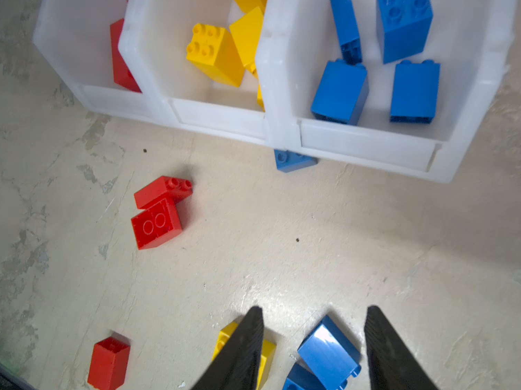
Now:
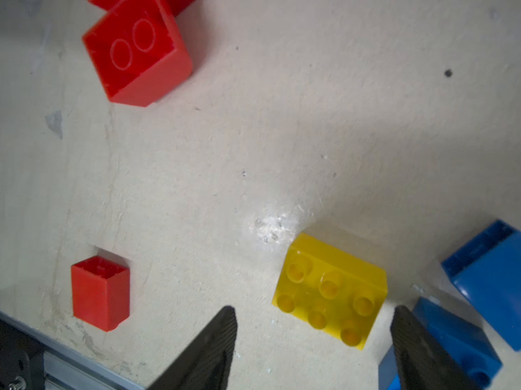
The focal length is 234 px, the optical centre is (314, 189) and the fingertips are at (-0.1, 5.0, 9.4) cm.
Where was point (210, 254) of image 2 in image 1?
[182, 336]
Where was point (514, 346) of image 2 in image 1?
out of view
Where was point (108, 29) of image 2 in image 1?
[143, 216]
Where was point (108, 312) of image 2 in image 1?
[111, 379]
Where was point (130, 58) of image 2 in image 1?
[152, 229]
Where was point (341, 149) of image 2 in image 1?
[253, 273]
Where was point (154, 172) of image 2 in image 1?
[156, 282]
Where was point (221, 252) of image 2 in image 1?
[188, 334]
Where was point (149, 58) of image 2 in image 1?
[161, 230]
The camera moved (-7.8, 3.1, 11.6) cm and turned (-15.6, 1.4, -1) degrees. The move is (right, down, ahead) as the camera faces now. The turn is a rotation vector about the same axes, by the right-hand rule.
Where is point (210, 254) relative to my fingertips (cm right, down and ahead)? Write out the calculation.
Same point in image 1: (182, 336)
Lens distortion: small, but non-square pixels can throw off triangulation
Estimated depth ≈ 14.6 cm
Right of the camera ≈ -6.5 cm
Down from the camera ≈ 3.8 cm
From the fingertips = (right, down, depth) − fingertips = (-6.5, 3.8, 14.6) − (-0.1, 5.0, 9.4) = (-6.4, -1.2, 5.2) cm
Between the fingers? no
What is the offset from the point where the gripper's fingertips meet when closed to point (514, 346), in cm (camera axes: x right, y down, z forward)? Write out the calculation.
Same point in image 1: out of view, so can't triangulate
Estimated depth ≈ 9.6 cm
Right of the camera ≈ 8.3 cm
Down from the camera ≈ 6.1 cm
From the fingertips = (right, down, depth) − fingertips = (8.3, 6.1, 9.6) − (-0.1, 5.0, 9.4) = (8.4, 1.1, 0.2) cm
Between the fingers? no
